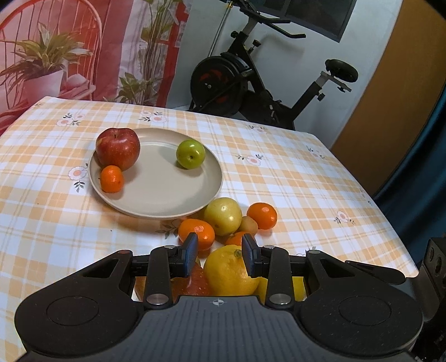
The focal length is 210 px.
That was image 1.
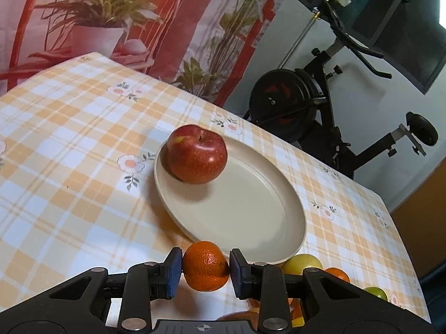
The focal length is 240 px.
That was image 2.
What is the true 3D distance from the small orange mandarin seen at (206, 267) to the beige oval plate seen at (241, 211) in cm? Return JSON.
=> {"estimate_cm": 14.8}
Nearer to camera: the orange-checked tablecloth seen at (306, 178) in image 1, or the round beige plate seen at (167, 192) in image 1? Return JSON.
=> {"estimate": "round beige plate"}
